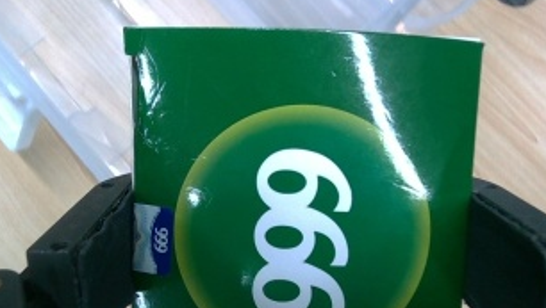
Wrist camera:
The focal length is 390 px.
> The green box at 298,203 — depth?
I'd estimate 8.1 cm.
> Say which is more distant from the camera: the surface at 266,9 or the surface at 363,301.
That would be the surface at 266,9.
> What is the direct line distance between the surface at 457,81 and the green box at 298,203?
4.1 cm or so.
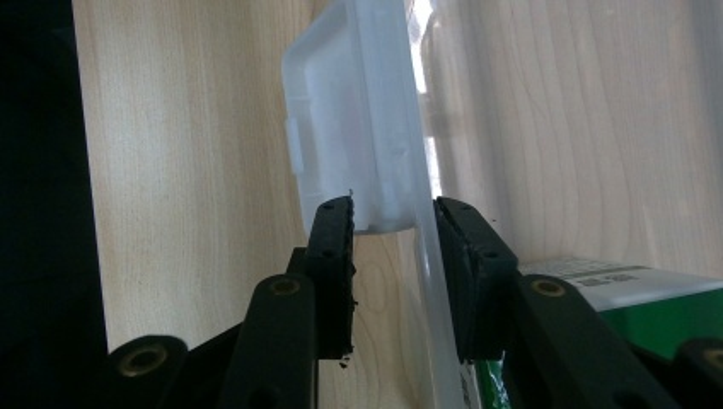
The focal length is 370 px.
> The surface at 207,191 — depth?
I'd estimate 18.0 cm.
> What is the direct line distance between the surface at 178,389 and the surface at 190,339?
14.0 cm or so.
